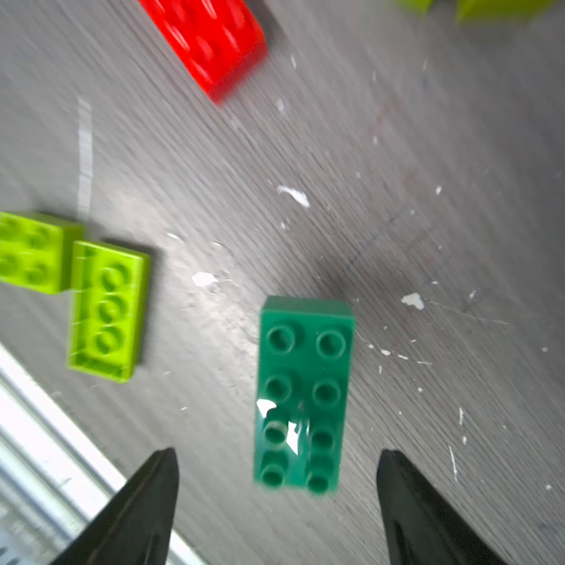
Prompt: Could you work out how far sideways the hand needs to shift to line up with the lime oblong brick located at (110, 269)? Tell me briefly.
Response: Roughly 8.6 cm left.

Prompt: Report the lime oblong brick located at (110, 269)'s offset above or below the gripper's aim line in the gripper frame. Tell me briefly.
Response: Around 2.5 cm up, I think.

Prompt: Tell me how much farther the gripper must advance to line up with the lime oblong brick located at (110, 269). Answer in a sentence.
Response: It's 7.9 cm.

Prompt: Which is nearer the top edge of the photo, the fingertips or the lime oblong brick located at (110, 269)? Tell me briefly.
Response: The lime oblong brick located at (110, 269) is closer to the top edge than the fingertips.

